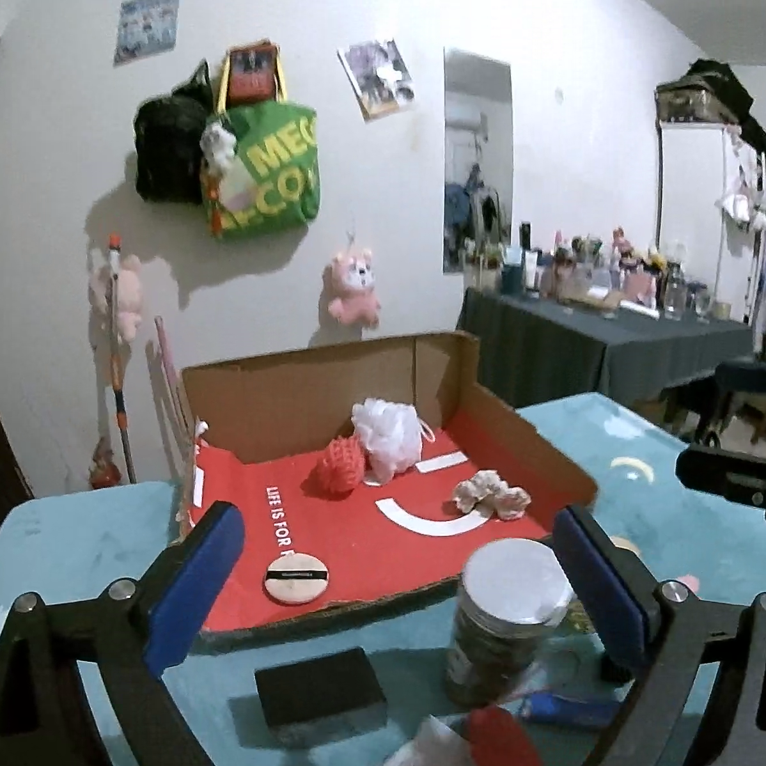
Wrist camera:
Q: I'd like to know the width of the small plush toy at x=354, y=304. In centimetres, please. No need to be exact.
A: Around 12 cm across.
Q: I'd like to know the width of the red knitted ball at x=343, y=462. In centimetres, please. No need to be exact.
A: Around 5 cm across.
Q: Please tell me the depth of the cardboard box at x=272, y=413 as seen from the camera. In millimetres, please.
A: I'd estimate 451 mm.
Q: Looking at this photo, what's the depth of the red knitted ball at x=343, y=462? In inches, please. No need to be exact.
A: That's 15 in.
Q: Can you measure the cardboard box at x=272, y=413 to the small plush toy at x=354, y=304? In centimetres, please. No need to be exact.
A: It's about 79 cm.
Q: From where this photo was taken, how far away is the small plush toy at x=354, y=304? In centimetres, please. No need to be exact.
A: I'd say 118 cm.
